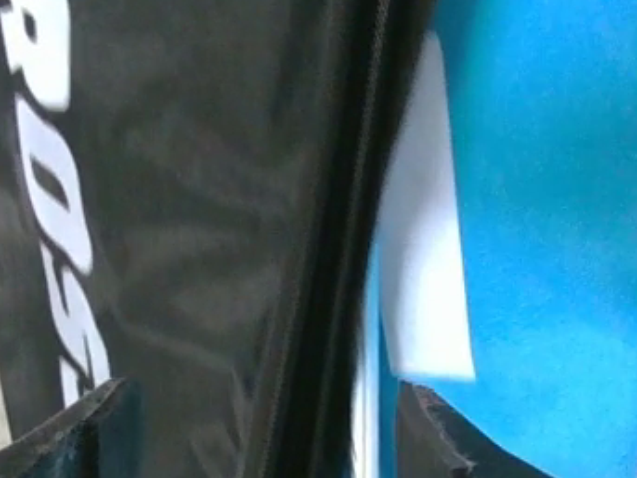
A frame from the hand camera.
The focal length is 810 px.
Depth of the surface at x=158, y=441 from the viewer? Report lengths in inches. No need to be exact. Spell it out. Nine inches
how far away is the surface at x=10, y=322 from the camera in this shot
Report lengths in inches. No need to be exact. Spell it out. Eleven inches
Estimate, in the real 3D scene, the distance from the surface at x=158, y=441 to the surface at x=10, y=322. Report lengths in inches. No need to be exact. Spell it out. Three inches
Is the surface at x=342, y=326 nearer than 6 inches to the camera or not? Write 1 for yes and 0 for no. 0
Please tell me the depth of the surface at x=103, y=155 as seen from the camera. Report lengths in inches. No need to be exact. Spell it out. Nine inches
Range to the surface at x=420, y=92? Report lengths in inches. No need to be exact. Spell it out. Eight inches
Does the surface at x=123, y=441 lie beyond 3.5 inches of the camera? Write 1 for yes and 0 for no. 1
